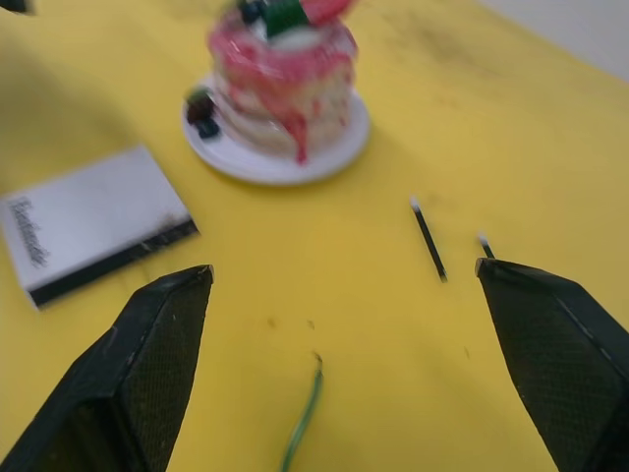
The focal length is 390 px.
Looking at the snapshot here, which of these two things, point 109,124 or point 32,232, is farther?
point 109,124

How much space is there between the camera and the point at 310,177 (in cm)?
22.2

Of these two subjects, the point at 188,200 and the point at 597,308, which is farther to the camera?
the point at 188,200

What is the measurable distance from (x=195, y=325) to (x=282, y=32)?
0.518 feet

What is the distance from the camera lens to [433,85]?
12.03 inches

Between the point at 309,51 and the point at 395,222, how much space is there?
0.339 feet

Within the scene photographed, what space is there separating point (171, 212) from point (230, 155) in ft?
0.16

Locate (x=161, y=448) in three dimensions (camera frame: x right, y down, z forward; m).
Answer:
(-0.028, 0.039, 0.069)

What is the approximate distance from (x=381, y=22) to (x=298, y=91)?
8.56 inches

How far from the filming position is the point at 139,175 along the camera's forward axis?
222 millimetres

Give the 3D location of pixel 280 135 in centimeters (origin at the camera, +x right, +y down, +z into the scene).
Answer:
(-2.0, -5.5, 21.5)

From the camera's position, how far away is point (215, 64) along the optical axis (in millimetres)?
208

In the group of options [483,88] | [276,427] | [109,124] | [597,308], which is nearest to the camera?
[597,308]

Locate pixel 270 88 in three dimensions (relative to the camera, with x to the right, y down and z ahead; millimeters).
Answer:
(-23, -74, 194)

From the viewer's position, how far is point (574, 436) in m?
0.07

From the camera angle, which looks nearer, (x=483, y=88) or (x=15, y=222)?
(x=15, y=222)

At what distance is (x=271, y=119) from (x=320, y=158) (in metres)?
0.04

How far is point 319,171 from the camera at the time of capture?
22.4 centimetres

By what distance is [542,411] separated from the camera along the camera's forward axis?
0.245ft

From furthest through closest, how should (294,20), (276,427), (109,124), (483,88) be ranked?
1. (483,88)
2. (109,124)
3. (294,20)
4. (276,427)

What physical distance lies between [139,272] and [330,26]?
0.525ft

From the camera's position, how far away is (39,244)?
19.0cm

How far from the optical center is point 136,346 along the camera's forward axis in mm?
62
